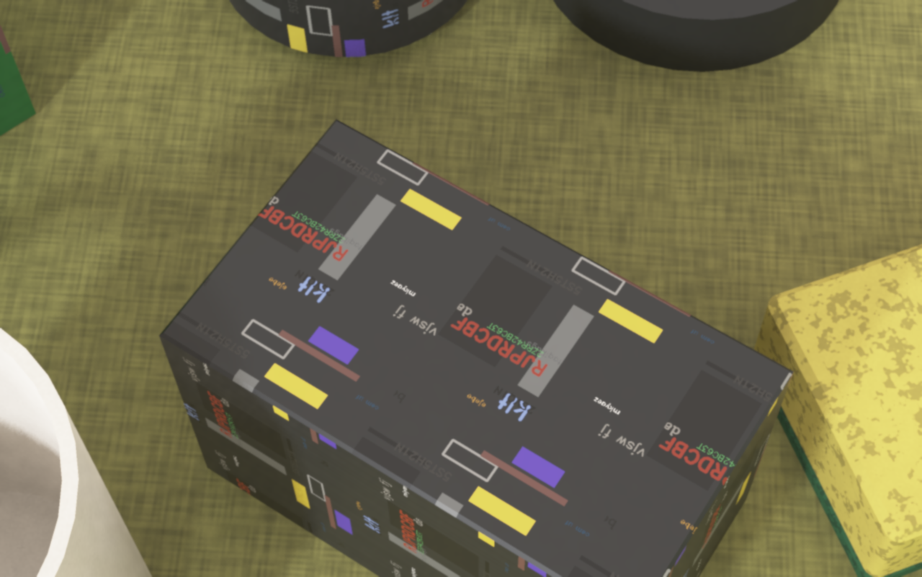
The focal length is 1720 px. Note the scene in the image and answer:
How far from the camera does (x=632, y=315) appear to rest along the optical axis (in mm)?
363

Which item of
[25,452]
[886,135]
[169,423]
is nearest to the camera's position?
[25,452]

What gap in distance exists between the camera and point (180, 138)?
0.47 meters

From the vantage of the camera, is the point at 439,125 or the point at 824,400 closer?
the point at 824,400

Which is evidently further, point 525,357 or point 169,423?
point 169,423

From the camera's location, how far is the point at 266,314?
0.36m

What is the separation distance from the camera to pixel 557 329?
14.24 inches

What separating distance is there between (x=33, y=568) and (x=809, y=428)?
18.9 centimetres

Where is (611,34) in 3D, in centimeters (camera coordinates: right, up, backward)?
(4.2, 7.1, -48.1)

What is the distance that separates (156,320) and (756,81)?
178mm

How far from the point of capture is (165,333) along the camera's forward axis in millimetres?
362

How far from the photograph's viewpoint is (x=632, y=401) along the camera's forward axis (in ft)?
1.16

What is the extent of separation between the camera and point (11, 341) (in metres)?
0.33

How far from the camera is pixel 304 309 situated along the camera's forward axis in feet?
1.20

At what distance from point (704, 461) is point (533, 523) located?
0.04 meters

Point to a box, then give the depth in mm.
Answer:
(462, 385), 356 mm

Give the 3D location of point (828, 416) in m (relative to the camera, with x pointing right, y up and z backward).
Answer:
(0.085, -0.030, -0.397)

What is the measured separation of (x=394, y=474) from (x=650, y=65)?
0.599ft
